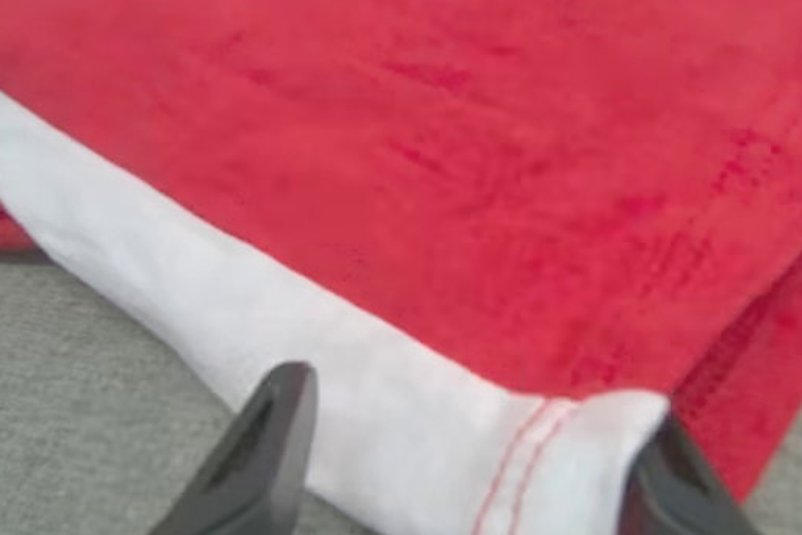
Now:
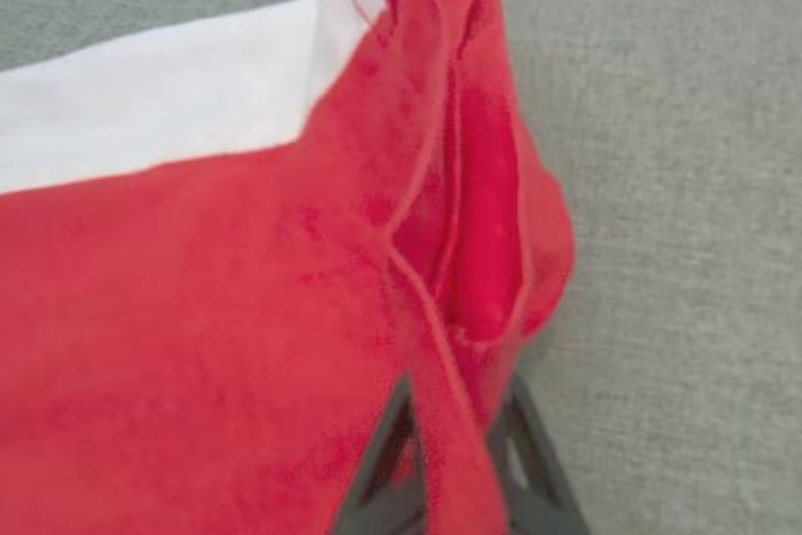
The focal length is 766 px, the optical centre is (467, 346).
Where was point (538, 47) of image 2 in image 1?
out of view
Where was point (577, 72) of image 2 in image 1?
out of view
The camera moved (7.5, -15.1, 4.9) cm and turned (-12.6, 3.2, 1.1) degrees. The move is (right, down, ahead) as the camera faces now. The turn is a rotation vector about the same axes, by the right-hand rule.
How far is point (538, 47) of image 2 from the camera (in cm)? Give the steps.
Same point in image 1: out of view, so can't triangulate
Depth by eye: about 16.3 cm
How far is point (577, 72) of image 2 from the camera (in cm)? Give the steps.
Same point in image 1: out of view, so can't triangulate
Depth by eye: about 16.0 cm
